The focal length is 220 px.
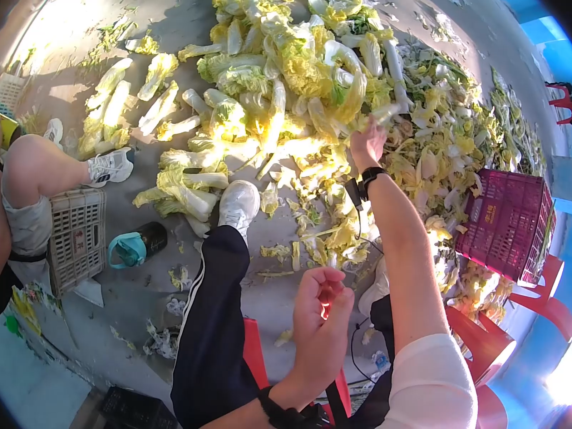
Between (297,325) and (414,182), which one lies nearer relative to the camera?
(297,325)

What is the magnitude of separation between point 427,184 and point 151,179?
100.2 centimetres

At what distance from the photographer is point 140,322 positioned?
745mm

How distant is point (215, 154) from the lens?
0.628 meters

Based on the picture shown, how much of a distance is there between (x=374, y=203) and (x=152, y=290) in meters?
0.839

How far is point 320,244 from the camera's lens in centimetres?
71.8

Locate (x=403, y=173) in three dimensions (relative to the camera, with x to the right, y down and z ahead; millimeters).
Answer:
(424, -150, 701)

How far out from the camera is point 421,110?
63.2 cm

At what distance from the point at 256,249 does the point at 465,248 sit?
2.846 ft

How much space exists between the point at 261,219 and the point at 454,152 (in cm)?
73.1

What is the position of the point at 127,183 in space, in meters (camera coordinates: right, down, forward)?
(-0.592, -0.120, 0.659)

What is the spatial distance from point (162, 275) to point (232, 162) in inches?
19.60

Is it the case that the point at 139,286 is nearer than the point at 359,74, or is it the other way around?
the point at 359,74

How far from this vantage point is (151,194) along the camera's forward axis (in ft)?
2.077

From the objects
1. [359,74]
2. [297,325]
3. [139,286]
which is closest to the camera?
[297,325]

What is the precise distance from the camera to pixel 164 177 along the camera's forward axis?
60.2cm

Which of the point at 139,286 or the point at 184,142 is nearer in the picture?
the point at 184,142

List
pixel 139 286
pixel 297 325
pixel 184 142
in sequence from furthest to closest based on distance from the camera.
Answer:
pixel 139 286 > pixel 184 142 > pixel 297 325

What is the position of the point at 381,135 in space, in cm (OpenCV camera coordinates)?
(24.7, -20.6, 50.3)

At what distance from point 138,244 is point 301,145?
0.566 meters

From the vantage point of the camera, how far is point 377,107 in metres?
0.619

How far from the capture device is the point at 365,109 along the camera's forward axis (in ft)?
2.122

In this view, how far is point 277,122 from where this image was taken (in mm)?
585
